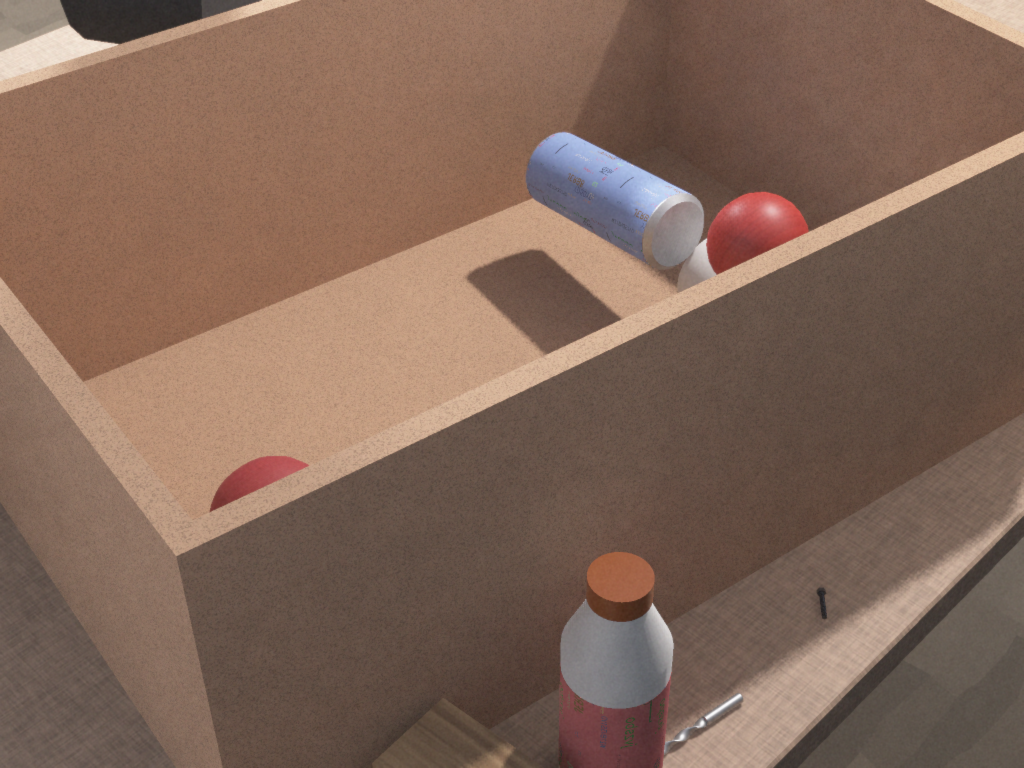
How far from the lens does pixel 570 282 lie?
108.2 cm

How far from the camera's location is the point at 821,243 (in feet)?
2.426

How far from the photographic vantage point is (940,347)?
0.861 metres

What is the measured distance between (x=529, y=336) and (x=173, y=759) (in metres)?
0.393

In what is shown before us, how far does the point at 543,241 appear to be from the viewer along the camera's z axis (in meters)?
1.121

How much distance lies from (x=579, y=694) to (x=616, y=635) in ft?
0.132

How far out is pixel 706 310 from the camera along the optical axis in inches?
27.81

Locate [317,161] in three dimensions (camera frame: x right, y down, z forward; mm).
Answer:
(-131, -150, 1021)

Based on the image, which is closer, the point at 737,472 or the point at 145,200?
the point at 737,472

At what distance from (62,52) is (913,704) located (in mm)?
1184

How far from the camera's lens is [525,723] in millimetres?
791

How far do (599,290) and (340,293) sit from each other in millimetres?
184

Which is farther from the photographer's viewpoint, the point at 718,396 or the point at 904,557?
the point at 904,557

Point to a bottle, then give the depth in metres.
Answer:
[615, 670], 0.677 metres

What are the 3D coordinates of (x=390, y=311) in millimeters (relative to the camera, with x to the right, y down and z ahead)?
(-85, -51, 1058)

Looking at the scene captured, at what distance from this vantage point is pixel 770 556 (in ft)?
2.862

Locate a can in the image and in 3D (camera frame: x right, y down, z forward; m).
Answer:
[615,200], at (0.068, -0.120, 0.990)

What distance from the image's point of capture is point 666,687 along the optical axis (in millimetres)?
700

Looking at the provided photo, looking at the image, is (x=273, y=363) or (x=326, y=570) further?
(x=273, y=363)
